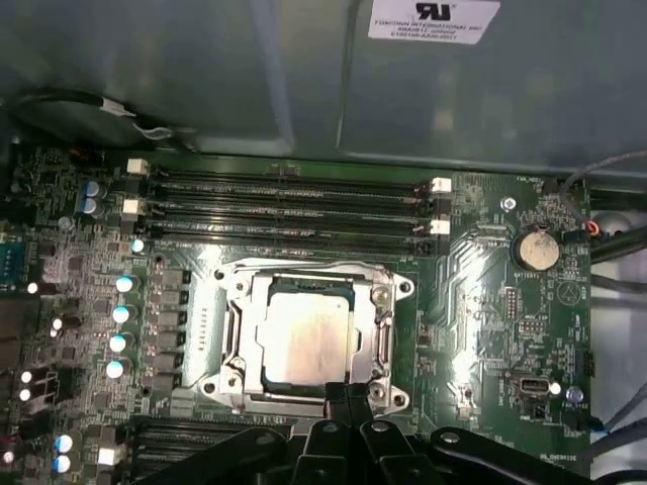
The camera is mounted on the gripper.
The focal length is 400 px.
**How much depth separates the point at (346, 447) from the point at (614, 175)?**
0.104 m.

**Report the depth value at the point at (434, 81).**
0.130 m.

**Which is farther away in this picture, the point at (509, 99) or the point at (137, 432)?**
The point at (137, 432).

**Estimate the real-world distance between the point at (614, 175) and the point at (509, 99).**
0.110 m.

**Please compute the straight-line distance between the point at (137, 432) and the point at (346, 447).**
0.134 m.

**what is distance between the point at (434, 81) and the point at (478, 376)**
0.144 m.

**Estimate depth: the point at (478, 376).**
0.199 m.

